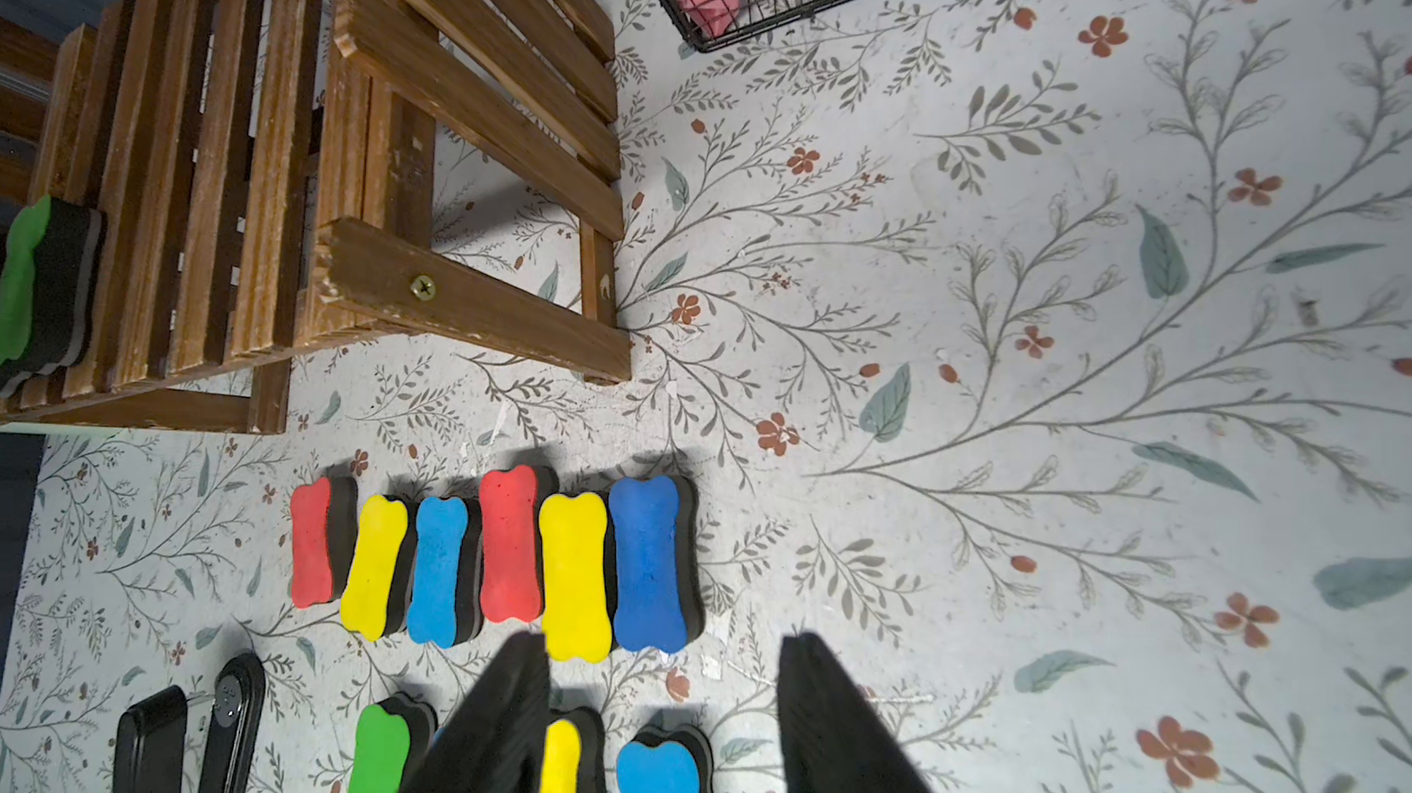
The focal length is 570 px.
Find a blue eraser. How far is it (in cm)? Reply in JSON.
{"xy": [656, 616], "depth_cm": 25.2}
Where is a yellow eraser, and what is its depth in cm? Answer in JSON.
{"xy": [571, 518], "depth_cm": 28.2}
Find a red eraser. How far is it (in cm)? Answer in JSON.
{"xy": [321, 503], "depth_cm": 35.8}
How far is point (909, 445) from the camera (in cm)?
24.2
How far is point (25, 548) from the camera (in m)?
0.546
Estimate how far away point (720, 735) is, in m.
0.252
